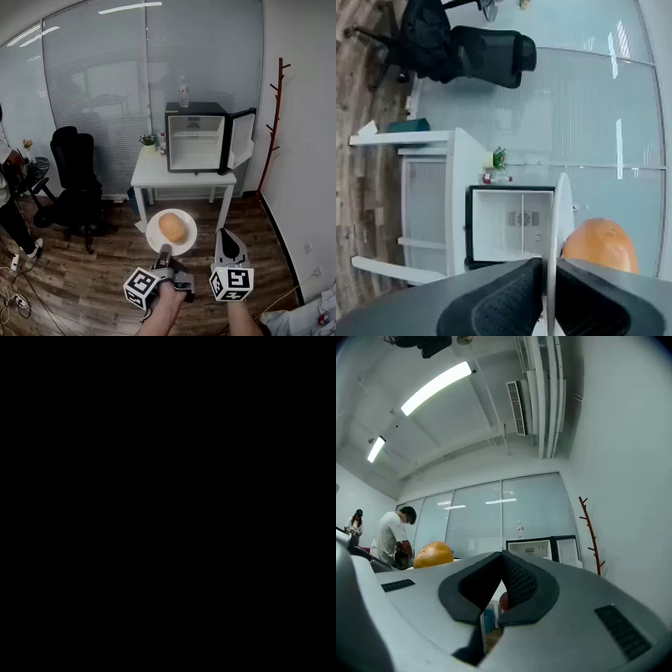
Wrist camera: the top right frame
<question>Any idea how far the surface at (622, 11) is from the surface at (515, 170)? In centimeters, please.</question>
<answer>The distance is about 209.6 cm.</answer>
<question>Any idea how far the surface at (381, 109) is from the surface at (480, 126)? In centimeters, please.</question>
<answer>The distance is about 74.7 cm.</answer>
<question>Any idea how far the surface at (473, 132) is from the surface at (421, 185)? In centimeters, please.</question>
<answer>The distance is about 60.4 cm.</answer>
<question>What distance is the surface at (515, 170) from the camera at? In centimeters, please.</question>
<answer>It's 141.1 cm away.</answer>
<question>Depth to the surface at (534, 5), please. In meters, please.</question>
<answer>That's 1.470 m.</answer>
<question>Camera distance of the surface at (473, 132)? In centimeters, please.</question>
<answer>About 146.7 cm.</answer>
